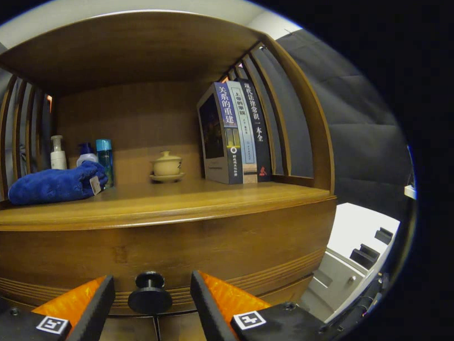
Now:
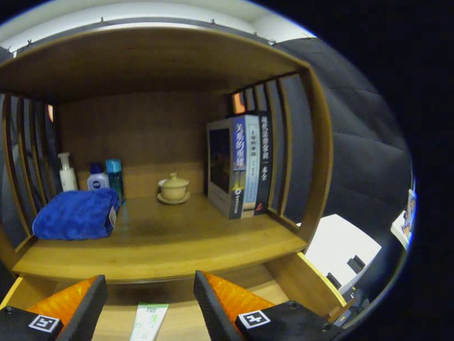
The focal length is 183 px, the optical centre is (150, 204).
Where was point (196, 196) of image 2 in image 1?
[194, 178]
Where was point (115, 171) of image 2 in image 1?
[105, 149]
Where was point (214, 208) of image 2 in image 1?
[212, 181]
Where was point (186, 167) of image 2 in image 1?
[180, 149]
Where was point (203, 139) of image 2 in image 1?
[195, 121]
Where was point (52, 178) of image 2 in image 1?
[42, 161]
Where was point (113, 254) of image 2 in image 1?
[84, 207]
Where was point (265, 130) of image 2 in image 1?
[250, 94]
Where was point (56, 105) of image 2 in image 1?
[55, 97]
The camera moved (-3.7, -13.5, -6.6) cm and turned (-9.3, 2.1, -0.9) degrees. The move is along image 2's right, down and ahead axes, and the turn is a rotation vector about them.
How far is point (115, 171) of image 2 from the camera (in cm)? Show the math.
Same point in image 1: (105, 149)
Lens distortion: too large to triangulate
Depth ≈ 48.3 cm
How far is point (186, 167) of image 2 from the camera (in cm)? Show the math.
Same point in image 1: (180, 149)
Lens distortion: too large to triangulate
Depth ≈ 55.9 cm
